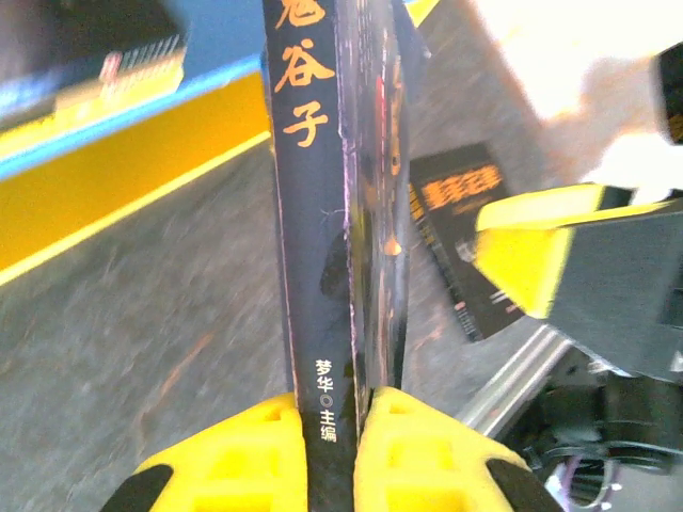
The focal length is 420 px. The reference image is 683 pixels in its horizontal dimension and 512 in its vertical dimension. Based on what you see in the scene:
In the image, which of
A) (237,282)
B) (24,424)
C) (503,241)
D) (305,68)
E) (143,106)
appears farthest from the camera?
(237,282)

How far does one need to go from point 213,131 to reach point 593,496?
0.55 m

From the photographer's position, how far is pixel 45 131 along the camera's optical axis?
6.81 inches

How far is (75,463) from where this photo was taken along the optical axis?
272 millimetres

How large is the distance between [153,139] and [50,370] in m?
0.19

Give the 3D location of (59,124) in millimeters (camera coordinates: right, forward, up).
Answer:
(-116, 174, 56)

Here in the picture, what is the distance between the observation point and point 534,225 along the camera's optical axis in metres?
0.15

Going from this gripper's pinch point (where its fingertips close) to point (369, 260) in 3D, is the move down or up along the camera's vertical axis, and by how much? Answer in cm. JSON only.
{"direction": "up", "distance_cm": 3.4}

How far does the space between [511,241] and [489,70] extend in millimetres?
541

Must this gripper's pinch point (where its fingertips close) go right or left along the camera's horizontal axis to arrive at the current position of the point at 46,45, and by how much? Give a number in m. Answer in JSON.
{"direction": "left", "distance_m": 0.112}

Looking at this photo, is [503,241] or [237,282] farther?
[237,282]

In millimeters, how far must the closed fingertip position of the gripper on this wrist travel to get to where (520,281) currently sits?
95

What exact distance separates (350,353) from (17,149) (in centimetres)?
17.9

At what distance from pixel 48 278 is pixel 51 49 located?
19.0cm

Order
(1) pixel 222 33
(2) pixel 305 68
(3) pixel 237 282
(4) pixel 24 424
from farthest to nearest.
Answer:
(3) pixel 237 282, (4) pixel 24 424, (1) pixel 222 33, (2) pixel 305 68

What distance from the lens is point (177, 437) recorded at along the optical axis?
0.994 feet

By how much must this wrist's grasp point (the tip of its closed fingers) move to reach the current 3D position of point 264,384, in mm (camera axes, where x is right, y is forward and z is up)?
(-60, 247, -69)

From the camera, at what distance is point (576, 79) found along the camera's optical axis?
23.27 inches

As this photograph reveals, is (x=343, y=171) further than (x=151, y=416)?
No

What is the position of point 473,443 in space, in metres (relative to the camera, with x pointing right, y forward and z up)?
(0.022, 0.067, -0.030)

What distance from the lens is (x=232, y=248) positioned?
0.36 m

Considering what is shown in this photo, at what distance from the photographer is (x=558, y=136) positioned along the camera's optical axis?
0.64 metres

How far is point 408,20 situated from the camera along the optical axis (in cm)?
13.9

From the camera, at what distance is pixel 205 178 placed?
36.6 centimetres

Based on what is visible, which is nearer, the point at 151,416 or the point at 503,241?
the point at 503,241

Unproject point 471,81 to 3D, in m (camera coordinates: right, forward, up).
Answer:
(0.186, 0.577, 0.243)
